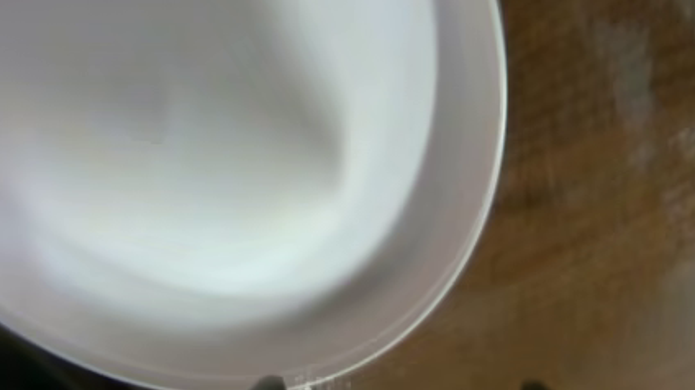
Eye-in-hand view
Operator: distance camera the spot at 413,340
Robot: 17.4 cm
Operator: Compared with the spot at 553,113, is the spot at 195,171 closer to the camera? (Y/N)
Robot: N
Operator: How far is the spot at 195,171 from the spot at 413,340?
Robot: 8.8 cm
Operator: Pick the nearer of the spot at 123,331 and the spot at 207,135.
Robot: the spot at 207,135
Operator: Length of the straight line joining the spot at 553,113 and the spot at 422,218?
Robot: 4.7 cm
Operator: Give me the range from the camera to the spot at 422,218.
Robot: 15.4 cm
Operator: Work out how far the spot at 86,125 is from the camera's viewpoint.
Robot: 16.7 cm
